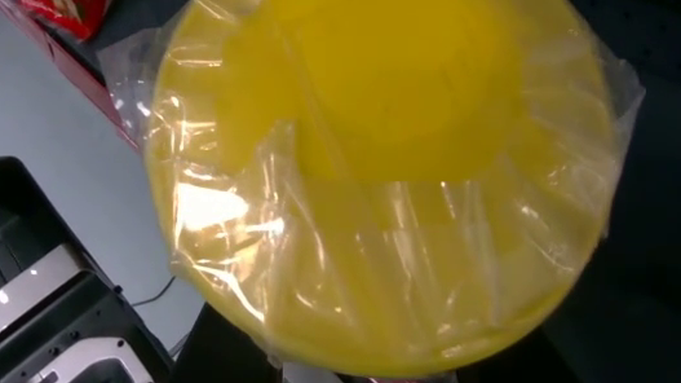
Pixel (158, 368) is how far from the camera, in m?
0.449 metres

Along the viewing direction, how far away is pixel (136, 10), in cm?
47.5 centimetres

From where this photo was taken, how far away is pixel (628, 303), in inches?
10.4 inches

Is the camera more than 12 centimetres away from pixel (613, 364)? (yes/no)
yes

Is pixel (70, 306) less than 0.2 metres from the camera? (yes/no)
no

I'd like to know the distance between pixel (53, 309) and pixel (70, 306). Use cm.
1.8 centimetres

